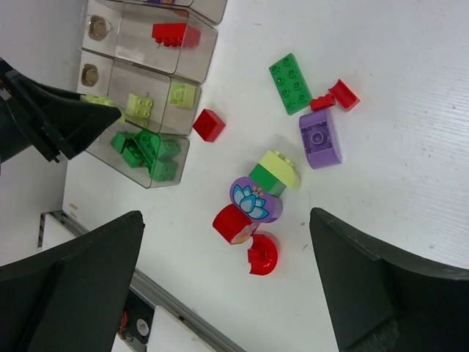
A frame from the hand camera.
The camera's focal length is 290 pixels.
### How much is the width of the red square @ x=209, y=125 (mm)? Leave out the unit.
36

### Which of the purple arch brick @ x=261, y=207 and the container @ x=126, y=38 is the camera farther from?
container

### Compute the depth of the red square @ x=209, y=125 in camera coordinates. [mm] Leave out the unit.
384

